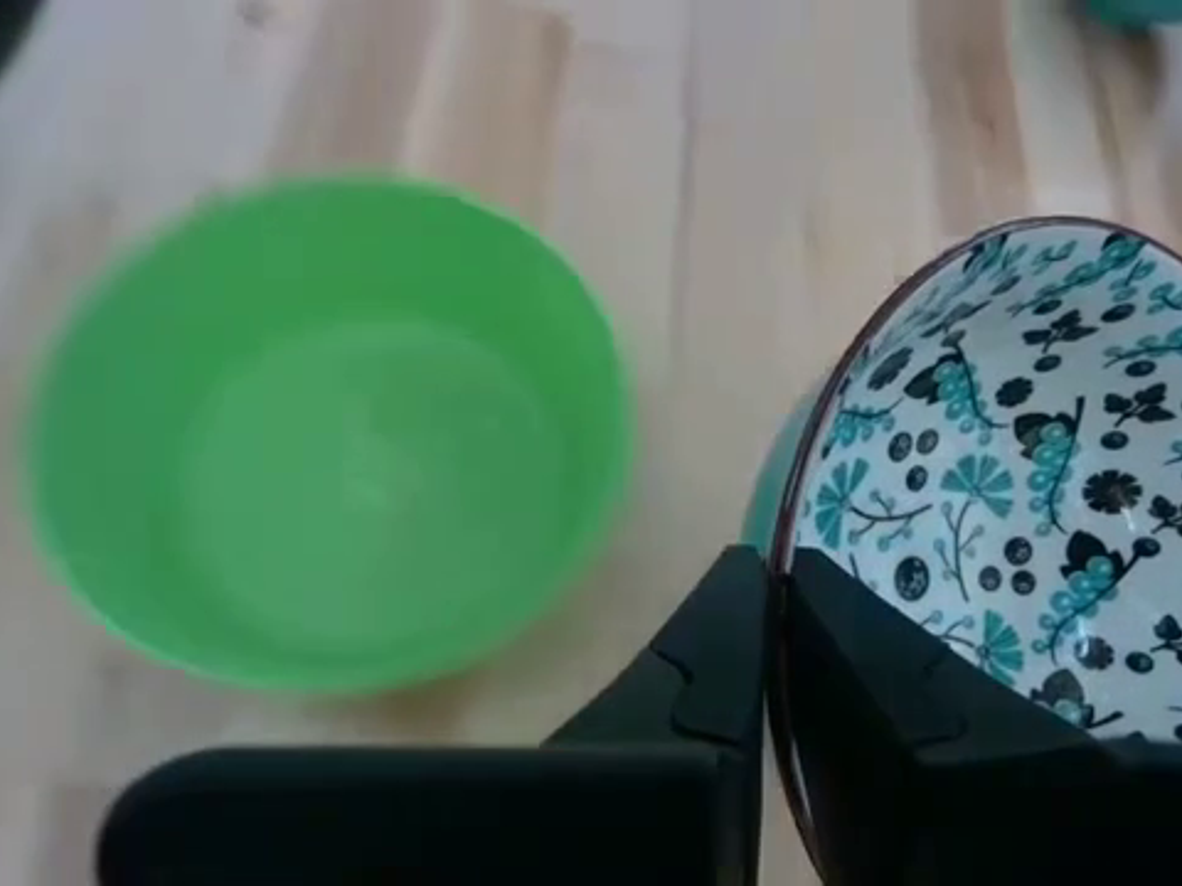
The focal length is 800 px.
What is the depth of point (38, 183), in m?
0.219
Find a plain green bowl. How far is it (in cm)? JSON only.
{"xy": [333, 419], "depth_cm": 20.6}
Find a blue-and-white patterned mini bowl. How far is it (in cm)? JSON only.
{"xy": [1055, 488], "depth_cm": 17.1}
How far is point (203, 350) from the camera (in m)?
0.194
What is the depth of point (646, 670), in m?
0.071
